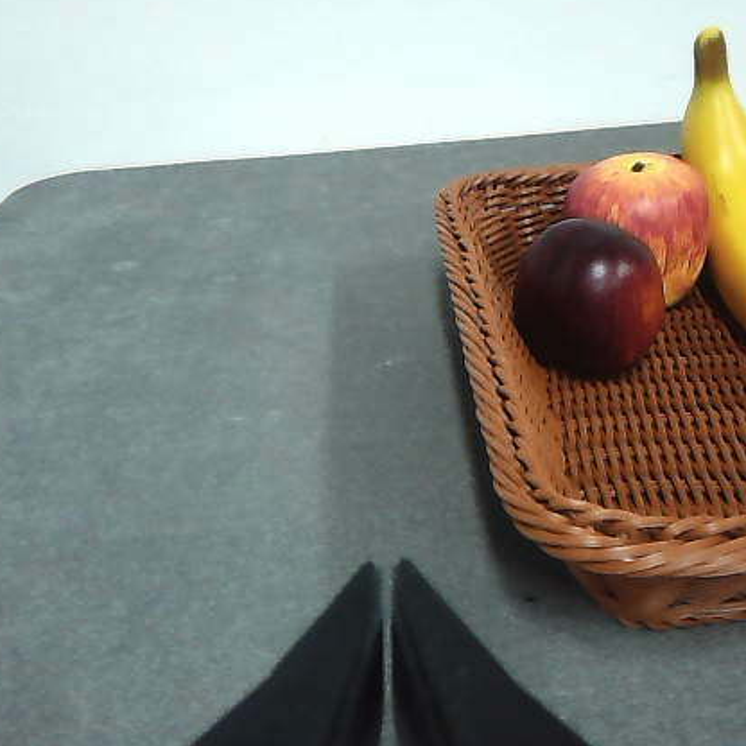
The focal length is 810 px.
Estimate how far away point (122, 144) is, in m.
0.685
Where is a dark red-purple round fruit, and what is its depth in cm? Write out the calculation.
Location: (587, 286)
Opposite edges: (517, 281), (664, 314)
Span in the image = √((664 − 517)² + (314 − 281)²) = 151 px
Real span ≈ 6.2 cm
Distance = focal length × real span ÷ span in the image = 810 × 6.2 ÷ 151 = 33.3 cm
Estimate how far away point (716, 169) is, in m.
0.383
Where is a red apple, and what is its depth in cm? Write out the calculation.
Location: (648, 192)
Opposite edges: (598, 163), (704, 257)
Span in the image = √((704 − 598)² + (257 − 163)²) = 142 px
Real span ≈ 6.6 cm
Distance = focal length × real span ÷ span in the image = 810 × 6.6 ÷ 142 = 37.6 cm
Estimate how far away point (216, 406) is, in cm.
38.0
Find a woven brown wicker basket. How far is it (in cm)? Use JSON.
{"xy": [700, 488], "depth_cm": 29.5}
